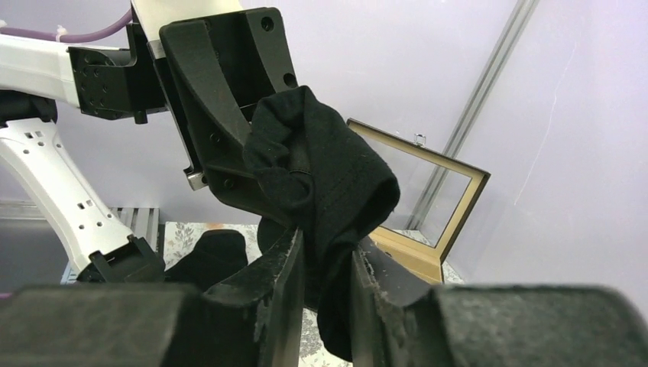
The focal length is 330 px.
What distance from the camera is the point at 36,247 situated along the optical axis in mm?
548

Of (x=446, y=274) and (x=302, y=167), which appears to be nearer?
(x=302, y=167)

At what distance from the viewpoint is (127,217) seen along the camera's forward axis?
2.213ft

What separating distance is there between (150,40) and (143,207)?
63.0 cm

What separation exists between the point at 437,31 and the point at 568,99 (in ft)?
1.005

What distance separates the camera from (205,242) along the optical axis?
63.2 centimetres

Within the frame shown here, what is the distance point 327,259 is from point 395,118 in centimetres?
73.8

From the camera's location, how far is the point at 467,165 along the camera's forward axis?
73.2 centimetres

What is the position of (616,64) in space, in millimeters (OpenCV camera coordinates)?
(536, -228, 607)

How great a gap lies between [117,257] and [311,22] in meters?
0.509

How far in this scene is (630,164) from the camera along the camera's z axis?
579mm

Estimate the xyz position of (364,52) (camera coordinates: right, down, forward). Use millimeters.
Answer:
(78, -284, 694)

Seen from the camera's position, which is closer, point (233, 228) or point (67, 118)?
point (67, 118)

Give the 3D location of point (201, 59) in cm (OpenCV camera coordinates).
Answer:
(-6.4, -6.5, 16.8)

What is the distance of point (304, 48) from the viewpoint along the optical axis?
64.6 cm

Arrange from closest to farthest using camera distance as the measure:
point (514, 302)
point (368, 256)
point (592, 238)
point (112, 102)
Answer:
point (514, 302) → point (368, 256) → point (112, 102) → point (592, 238)

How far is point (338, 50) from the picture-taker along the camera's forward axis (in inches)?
26.43

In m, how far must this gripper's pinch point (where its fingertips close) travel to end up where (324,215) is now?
0.025

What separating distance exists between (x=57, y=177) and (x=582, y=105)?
2.908 feet

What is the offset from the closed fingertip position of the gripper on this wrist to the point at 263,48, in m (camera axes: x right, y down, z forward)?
(-0.035, -0.096, 0.035)

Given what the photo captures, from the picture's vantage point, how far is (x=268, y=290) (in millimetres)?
74

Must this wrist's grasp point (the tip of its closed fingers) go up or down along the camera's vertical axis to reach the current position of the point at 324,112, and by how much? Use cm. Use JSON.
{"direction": "up", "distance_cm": 5.2}

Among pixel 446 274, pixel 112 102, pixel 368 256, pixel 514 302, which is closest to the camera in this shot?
pixel 514 302

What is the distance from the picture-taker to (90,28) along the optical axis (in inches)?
20.96

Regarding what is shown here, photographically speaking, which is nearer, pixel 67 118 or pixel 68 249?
pixel 68 249

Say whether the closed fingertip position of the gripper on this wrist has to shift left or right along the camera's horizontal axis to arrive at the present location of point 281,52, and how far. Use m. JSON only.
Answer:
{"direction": "left", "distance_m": 0.026}

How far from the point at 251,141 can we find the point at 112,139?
607 millimetres
